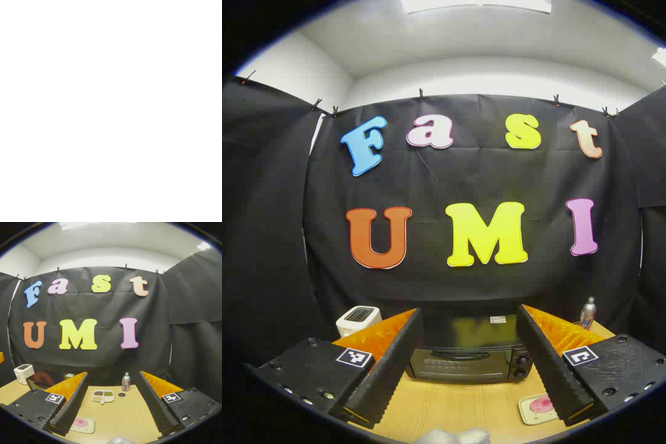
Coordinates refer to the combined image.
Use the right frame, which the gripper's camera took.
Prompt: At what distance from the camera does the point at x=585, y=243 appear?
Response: Somewhere near 69.1 cm.

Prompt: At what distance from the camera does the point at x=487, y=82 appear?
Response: Somewhere near 85.9 cm.

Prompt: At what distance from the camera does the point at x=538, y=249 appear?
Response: Somewhere near 73.3 cm.

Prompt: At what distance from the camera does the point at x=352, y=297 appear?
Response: Somewhere near 75.5 cm.

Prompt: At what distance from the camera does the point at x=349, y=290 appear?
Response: Somewhere near 75.9 cm.

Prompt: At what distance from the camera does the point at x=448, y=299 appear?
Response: Somewhere near 72.7 cm.

